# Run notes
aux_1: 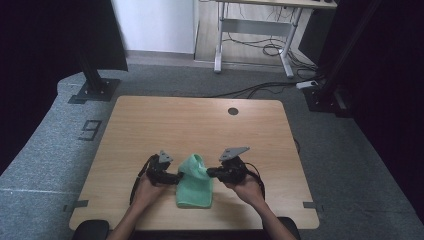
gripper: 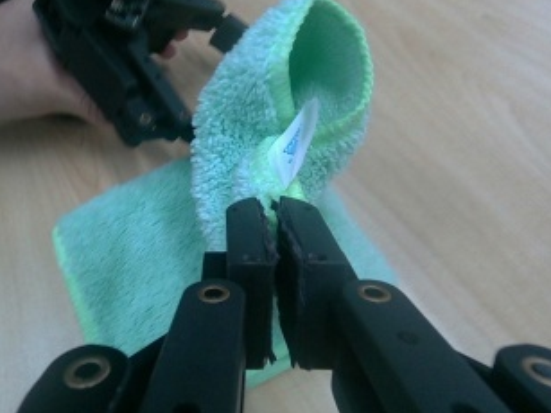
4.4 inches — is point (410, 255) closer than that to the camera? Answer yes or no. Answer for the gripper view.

no

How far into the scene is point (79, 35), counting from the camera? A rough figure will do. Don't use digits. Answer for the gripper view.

seven inches

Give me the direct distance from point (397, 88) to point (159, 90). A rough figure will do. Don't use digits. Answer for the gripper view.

six inches

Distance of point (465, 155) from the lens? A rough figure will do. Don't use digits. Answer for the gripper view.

nine inches

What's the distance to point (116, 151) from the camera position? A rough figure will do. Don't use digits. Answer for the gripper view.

ten inches

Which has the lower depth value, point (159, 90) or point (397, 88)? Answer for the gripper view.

point (159, 90)

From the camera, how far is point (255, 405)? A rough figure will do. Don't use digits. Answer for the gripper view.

seven inches

